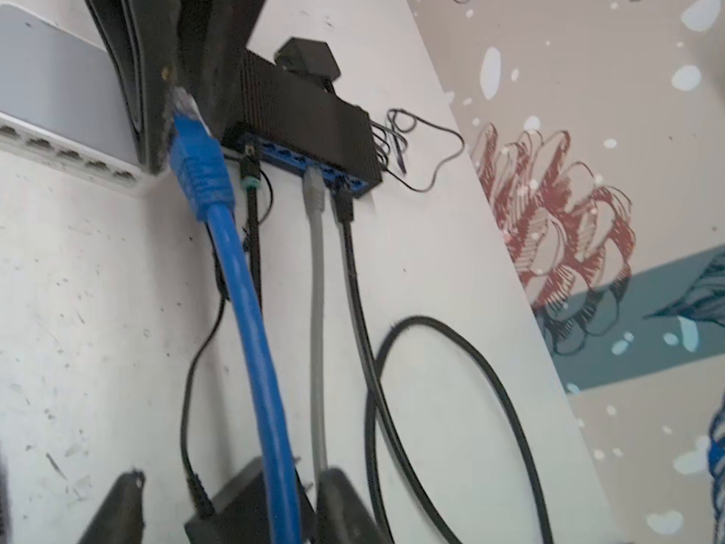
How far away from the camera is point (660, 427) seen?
22.56 inches

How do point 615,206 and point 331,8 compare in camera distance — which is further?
point 615,206

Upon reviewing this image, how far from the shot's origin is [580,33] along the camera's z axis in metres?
0.636

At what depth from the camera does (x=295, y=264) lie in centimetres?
33.2

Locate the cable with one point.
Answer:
(275,465)

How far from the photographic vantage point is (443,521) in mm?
331

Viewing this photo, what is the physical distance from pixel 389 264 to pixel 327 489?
1.077ft

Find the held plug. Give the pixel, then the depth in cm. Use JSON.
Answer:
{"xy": [197, 159], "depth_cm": 12.7}

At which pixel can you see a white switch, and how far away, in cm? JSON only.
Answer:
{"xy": [48, 82], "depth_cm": 20.5}

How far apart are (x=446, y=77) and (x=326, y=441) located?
56.9cm

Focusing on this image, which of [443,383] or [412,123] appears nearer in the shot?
[443,383]

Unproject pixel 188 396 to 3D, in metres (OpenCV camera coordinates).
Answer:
(-0.085, 0.057, 0.237)

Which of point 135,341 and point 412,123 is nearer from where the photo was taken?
point 135,341

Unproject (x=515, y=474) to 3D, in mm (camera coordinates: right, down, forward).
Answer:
(107, 141, 441)

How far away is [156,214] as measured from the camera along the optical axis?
257 mm

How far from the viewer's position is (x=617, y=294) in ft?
1.971

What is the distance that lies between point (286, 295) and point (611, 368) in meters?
0.408

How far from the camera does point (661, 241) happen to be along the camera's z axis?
58.2 centimetres

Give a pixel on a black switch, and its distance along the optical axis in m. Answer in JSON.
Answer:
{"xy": [300, 120], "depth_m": 0.352}

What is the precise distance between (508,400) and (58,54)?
1.352ft

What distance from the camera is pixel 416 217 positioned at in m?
0.484
